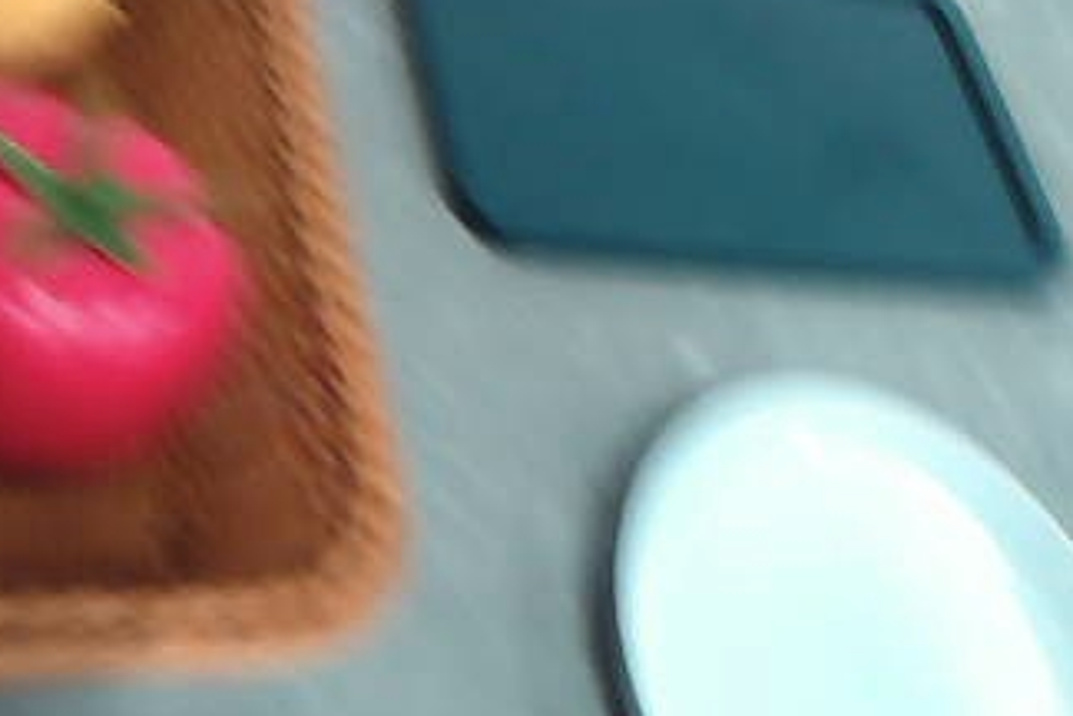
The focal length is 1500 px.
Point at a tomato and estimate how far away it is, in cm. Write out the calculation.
Position in the image: (31, 290)
Edge pixels: (31, 87), (31, 472)
Apparent size = 472 - 87 = 385 px
True size: about 7.7 cm
Distance from the camera = focal length * true size / apparent size = 1500 * 7.7 / 385 = 30.0 cm
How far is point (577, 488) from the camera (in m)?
0.421
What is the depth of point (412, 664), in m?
0.370
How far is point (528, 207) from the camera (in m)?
0.460
